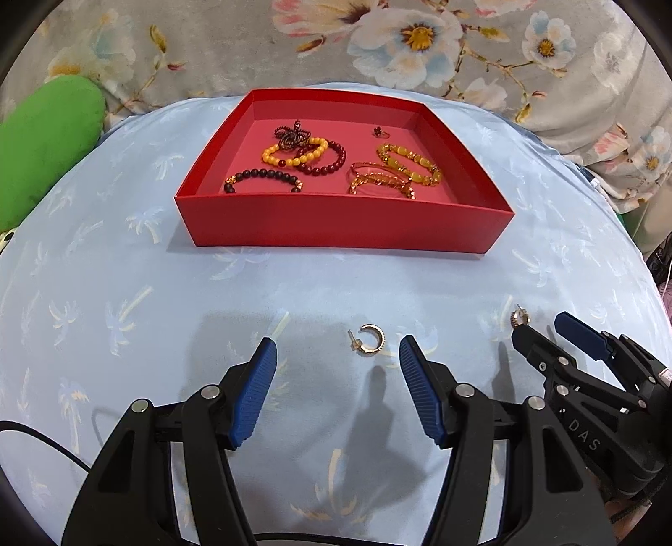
Calculate the distance from the red tray seen at <336, 223> to the pale blue palm-print cloth seen at <168, 294>. Give it in centimetres. Roughly is fine. -> Roughly 12 centimetres.
Estimate how far from the lens the red tray seen at <336, 223> is. Give it in centimetres. Roughly is fine. -> Roughly 16 centimetres.
Quick sanity check: the pale blue palm-print cloth seen at <168, 294> more than 9.2 centimetres out from the camera? Reply YES or NO. -> YES.
how far is the spot at <271, 94> from the spot at <392, 367> in real life
Give it in centimetres. Roughly is fine. -> Roughly 34 centimetres.
How far back from the lens is the spot at <271, 94> (centimetres)? Roughly is fine. -> Roughly 27 centimetres.
How long would a straight line from the spot at <149, 103> to the spot at <402, 299> be (centimetres)? Roughly is fine. -> Roughly 59 centimetres.
What is the distance between the camera and the spot at <392, 367> (centimetres)? Roughly is fine. -> Roughly 14 centimetres.
